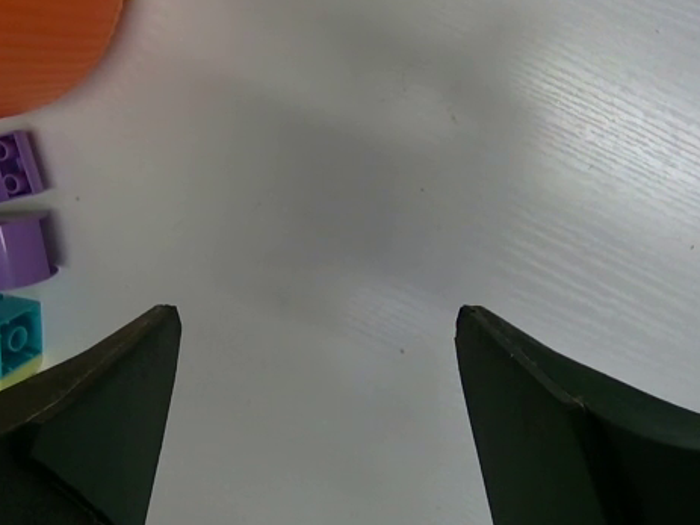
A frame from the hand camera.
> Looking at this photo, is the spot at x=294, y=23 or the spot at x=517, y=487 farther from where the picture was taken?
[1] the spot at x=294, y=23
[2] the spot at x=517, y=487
1
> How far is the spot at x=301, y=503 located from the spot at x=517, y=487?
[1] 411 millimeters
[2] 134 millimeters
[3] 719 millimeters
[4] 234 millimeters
4
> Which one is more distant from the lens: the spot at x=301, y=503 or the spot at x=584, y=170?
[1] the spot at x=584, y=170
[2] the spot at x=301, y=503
2
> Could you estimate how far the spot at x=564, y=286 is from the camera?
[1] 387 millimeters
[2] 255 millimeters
2
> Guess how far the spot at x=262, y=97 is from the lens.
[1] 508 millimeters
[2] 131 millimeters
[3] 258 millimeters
3
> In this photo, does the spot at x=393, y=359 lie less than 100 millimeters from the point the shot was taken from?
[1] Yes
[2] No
2
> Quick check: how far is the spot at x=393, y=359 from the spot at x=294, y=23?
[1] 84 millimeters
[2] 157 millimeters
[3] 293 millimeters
2
